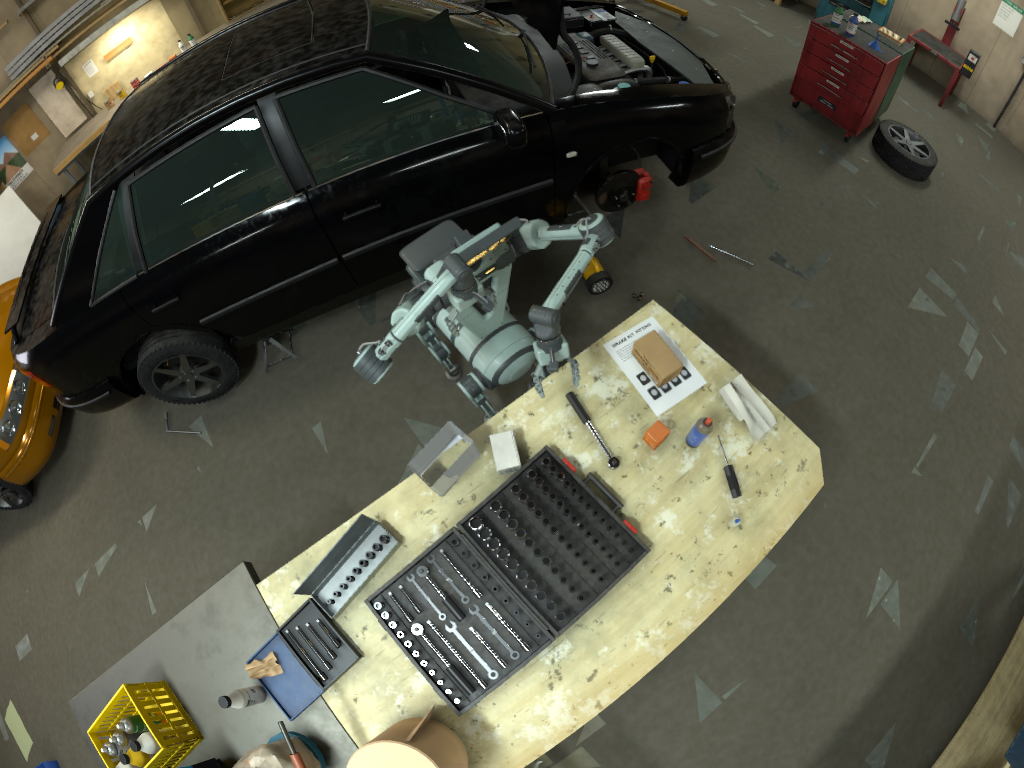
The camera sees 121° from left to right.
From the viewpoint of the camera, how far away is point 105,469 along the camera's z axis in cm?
251.4

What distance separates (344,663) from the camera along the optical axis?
3.962 ft

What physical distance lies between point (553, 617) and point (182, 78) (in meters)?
2.745

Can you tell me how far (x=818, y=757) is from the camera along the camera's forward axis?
150.5 centimetres

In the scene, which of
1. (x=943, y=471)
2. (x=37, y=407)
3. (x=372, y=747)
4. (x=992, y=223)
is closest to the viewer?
(x=372, y=747)

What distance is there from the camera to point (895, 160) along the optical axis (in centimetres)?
285.4

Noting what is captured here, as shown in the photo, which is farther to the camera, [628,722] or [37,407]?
[37,407]

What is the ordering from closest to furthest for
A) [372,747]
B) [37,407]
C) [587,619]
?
[372,747] < [587,619] < [37,407]

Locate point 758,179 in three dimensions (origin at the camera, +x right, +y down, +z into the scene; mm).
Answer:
(1761, -1461, 2942)

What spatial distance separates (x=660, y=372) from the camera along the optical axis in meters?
1.423

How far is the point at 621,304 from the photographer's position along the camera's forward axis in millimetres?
2607

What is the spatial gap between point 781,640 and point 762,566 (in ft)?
1.259

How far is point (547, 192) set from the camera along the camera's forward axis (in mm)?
2211

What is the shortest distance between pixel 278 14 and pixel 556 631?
2994mm

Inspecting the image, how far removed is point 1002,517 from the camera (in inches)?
70.24

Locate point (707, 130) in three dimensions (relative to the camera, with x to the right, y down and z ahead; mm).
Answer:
(1029, -1334, 2168)

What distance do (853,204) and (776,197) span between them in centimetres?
69.2

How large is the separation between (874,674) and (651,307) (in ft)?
7.112

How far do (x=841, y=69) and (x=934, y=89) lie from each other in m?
3.054

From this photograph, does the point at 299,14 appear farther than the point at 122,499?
No

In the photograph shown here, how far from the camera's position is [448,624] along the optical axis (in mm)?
1235

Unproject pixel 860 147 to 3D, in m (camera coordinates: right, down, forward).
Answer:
(3.004, -2.038, 3.067)

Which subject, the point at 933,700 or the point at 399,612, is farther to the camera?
the point at 933,700
